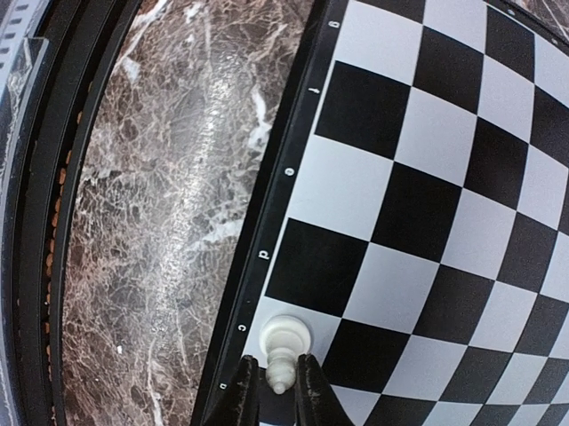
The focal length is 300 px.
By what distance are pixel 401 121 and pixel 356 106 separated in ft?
0.060

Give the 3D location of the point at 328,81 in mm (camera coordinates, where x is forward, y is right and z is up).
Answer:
(106, 20, 50)

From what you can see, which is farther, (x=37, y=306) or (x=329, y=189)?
(x=37, y=306)

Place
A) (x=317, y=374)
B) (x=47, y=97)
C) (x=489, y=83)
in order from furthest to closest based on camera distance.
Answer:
(x=47, y=97) → (x=489, y=83) → (x=317, y=374)

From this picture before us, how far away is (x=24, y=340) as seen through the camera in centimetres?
14.3

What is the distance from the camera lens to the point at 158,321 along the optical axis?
134mm

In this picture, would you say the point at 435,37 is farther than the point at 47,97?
No

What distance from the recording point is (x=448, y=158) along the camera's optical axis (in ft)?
0.343

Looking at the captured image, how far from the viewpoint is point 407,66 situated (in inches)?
4.07

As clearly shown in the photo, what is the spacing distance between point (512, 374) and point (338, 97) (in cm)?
16.0

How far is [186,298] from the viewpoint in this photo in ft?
0.434

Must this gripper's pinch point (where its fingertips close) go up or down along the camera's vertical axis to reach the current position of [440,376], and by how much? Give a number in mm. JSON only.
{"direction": "down", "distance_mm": 22}

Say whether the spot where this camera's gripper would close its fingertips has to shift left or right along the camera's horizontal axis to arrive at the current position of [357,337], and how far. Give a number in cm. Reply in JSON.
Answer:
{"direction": "right", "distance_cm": 3.2}

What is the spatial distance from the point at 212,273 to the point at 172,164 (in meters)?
0.051

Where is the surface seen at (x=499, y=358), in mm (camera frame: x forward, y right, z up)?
(108, 108, -70)

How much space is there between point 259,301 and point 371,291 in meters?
0.043

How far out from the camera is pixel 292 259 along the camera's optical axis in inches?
4.38

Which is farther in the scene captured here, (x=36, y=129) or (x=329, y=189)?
(x=36, y=129)

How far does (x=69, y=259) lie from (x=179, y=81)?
108mm

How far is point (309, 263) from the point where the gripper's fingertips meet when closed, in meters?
0.040

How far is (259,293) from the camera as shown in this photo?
11.3cm

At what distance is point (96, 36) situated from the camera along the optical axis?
12.6cm

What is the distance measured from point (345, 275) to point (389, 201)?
0.032 meters

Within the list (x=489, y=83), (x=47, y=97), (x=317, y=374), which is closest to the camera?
(x=317, y=374)

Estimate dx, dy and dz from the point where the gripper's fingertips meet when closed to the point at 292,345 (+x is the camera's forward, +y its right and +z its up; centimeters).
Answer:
(1.2, 0.5, 0.3)

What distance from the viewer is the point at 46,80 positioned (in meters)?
0.129

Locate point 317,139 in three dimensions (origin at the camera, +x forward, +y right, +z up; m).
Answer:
(0.108, 0.015, 0.027)
